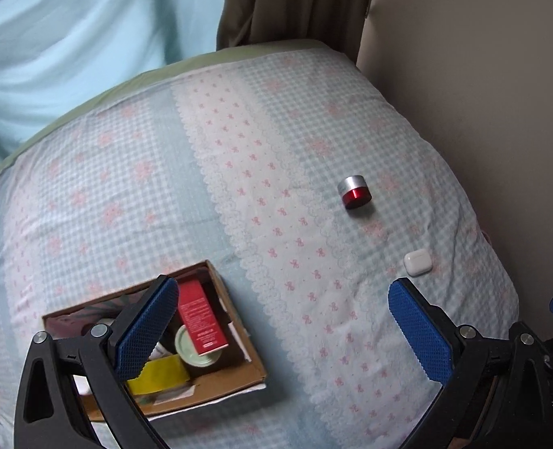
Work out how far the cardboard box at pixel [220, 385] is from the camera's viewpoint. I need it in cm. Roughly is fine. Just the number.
27
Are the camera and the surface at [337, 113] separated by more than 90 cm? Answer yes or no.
no
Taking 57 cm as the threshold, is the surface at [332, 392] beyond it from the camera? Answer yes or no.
no
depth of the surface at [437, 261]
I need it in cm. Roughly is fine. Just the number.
41
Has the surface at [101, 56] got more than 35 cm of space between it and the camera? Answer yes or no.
yes
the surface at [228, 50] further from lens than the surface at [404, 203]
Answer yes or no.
yes
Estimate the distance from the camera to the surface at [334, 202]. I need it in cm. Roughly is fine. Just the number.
45
